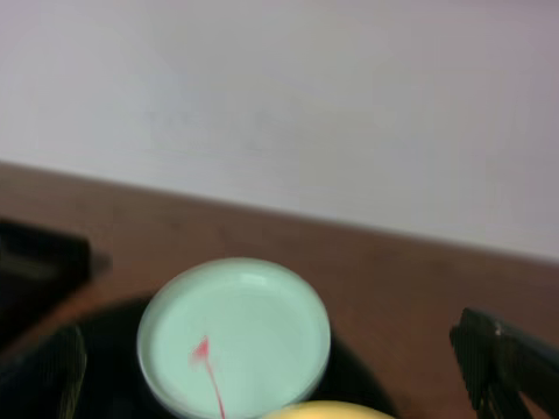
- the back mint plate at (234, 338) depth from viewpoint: 14.9 inches
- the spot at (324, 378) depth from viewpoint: 13.6 inches
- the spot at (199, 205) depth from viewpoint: 25.8 inches
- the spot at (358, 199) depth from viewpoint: 24.1 inches
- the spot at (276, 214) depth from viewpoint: 25.6 inches
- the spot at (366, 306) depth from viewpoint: 18.0 inches
